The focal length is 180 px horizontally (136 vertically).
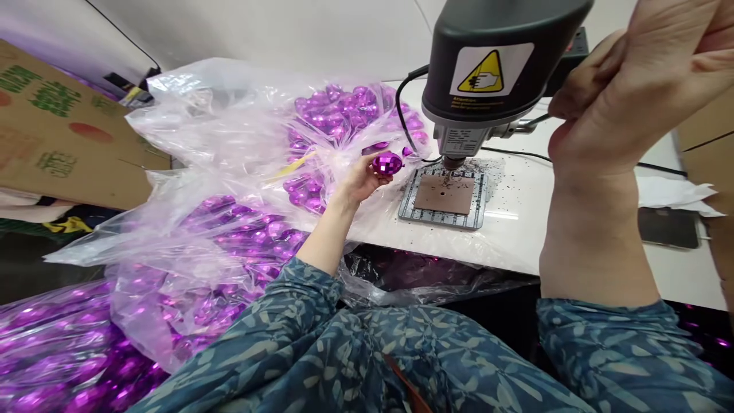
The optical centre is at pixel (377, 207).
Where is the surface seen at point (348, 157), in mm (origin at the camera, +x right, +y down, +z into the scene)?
(-63, -144, 397)

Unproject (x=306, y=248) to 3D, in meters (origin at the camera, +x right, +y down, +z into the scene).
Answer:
(-0.125, 0.096, 0.319)

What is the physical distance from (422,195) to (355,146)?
0.695 ft

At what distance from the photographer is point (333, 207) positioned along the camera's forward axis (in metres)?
0.326

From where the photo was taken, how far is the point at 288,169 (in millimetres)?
377

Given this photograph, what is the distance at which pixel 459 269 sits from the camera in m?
0.518

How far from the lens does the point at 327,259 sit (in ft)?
1.064

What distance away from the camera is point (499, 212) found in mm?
382

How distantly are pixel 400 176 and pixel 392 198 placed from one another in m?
0.078

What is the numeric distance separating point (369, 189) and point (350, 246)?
184 mm

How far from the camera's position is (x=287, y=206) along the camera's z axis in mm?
462

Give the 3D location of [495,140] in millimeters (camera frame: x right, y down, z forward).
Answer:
(302, -226, 464)

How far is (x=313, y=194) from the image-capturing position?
46.2 cm

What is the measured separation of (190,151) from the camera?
1.075 feet

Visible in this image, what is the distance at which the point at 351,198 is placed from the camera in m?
0.328
